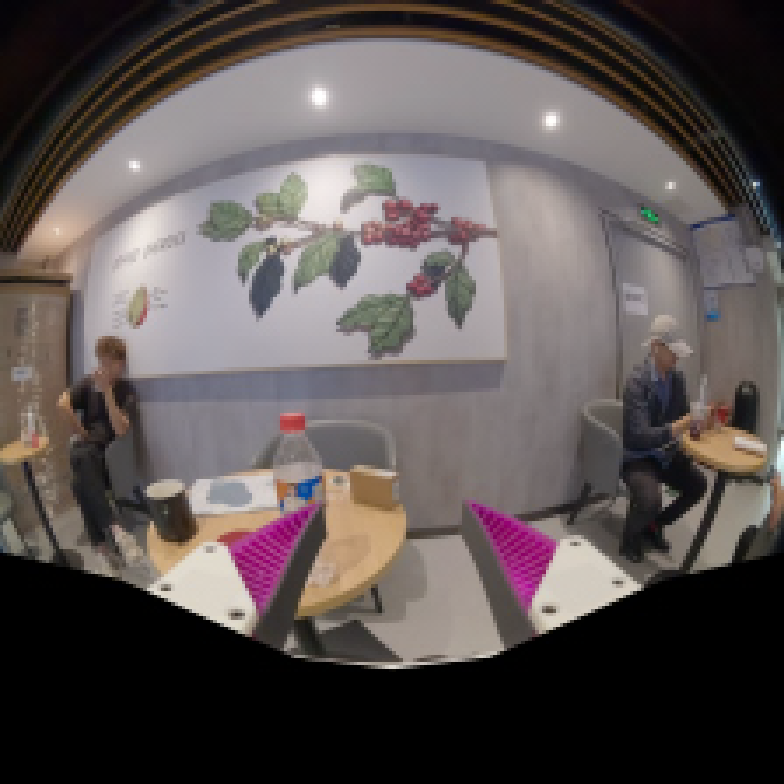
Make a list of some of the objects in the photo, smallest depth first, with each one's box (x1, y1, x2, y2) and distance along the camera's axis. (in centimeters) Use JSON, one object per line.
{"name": "plastic bottle with red cap", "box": [273, 413, 326, 514], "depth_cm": 31.9}
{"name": "black cup", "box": [147, 480, 196, 542], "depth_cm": 39.3}
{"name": "round wooden table", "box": [147, 469, 406, 620], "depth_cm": 46.0}
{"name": "small wooden box", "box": [350, 466, 399, 511], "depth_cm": 59.8}
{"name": "white printed paper", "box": [189, 476, 276, 518], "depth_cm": 62.6}
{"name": "gray chair", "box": [252, 420, 396, 612], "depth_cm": 137.8}
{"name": "coffee plant wall picture", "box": [91, 154, 508, 374], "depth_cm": 141.8}
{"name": "gray chair", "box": [567, 399, 626, 525], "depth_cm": 153.6}
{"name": "white printed paper", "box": [623, 284, 648, 315], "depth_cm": 162.3}

